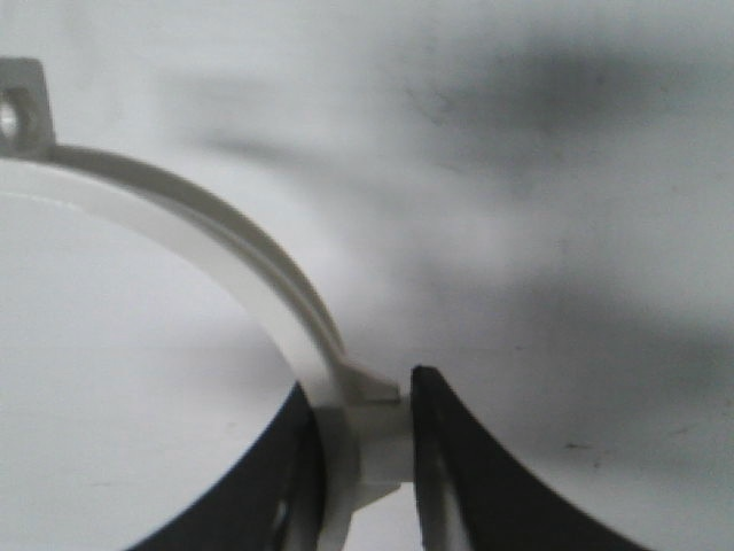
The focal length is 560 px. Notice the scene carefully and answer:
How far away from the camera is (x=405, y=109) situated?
154 mm

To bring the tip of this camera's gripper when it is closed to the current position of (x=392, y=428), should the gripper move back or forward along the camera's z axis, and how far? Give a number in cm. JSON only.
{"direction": "back", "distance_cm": 2.7}

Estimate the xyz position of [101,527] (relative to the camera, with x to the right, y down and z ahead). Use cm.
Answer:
(-8.7, 8.8, 19.0)

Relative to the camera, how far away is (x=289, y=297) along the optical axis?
9.2 cm

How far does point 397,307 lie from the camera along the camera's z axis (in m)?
0.168

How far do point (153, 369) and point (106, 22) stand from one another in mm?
99

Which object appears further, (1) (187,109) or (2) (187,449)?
(2) (187,449)

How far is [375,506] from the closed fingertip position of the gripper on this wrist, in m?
0.084

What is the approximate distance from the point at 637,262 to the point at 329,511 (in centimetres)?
12.8

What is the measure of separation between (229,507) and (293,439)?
18 millimetres

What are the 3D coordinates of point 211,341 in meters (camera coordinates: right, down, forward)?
(-0.046, 0.024, 0.172)

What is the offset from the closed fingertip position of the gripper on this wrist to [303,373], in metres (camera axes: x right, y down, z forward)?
(-0.013, -0.013, -0.022)

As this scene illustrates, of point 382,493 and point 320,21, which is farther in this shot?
point 320,21

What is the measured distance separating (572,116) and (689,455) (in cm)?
11.1

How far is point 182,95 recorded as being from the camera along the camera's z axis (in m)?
0.155

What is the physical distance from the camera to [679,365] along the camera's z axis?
6.67 inches

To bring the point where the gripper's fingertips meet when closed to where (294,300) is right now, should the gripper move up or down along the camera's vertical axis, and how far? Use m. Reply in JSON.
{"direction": "up", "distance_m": 0.026}

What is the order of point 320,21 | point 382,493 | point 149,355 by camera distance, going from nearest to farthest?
point 382,493 → point 320,21 → point 149,355

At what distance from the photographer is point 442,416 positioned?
0.089m

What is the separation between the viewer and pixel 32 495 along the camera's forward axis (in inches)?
7.37

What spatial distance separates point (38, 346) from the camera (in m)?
0.174

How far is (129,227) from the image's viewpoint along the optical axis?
0.086 metres

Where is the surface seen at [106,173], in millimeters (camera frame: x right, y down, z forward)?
(-38, -13, 85)

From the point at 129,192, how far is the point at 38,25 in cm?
9.9

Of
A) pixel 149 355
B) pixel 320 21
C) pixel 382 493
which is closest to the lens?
pixel 382 493

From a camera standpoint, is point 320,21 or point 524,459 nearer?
point 320,21

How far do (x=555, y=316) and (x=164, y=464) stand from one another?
0.430 feet
